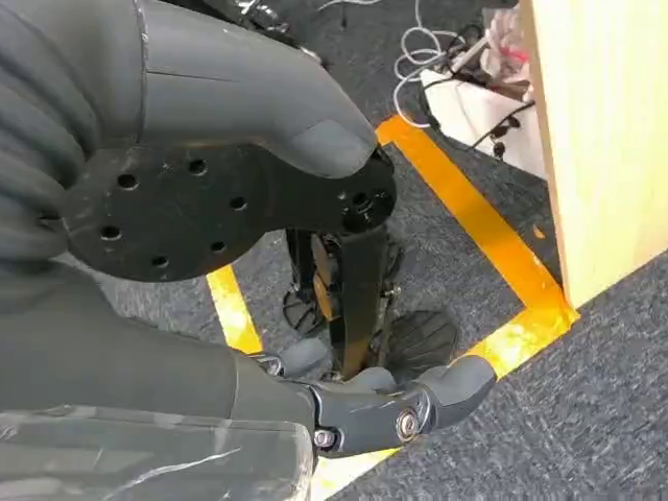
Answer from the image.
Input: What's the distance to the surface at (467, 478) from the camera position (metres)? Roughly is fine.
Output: About 0.54 m
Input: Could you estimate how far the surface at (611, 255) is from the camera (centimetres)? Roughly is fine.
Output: About 50 cm
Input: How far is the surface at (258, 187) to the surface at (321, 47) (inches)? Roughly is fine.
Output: About 43 in
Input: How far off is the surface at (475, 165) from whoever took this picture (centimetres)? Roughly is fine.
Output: About 79 cm
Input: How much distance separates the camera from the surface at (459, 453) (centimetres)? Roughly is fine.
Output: About 56 cm
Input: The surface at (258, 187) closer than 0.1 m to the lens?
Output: No
